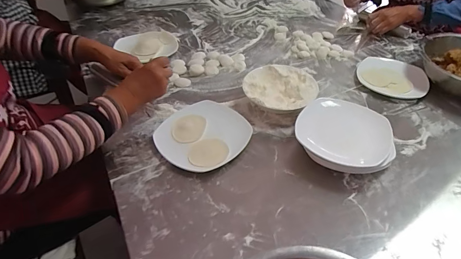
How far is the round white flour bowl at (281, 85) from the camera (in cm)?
72.5
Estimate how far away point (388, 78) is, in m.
0.812
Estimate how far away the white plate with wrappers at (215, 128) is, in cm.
62.9
